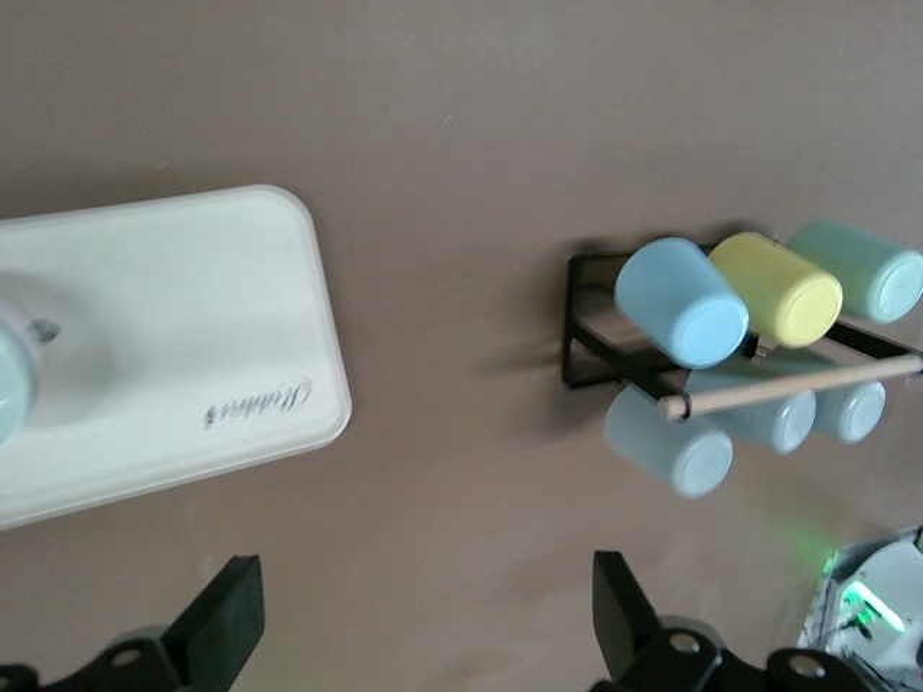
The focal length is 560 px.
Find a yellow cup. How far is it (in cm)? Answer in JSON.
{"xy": [779, 286], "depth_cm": 40.0}
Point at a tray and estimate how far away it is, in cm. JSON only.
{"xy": [173, 339], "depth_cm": 42.4}
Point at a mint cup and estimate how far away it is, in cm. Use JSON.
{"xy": [863, 268], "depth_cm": 42.5}
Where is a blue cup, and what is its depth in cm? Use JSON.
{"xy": [678, 300], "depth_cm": 38.3}
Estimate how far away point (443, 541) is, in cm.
58.9
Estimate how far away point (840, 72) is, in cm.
52.2
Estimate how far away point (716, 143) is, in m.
0.51
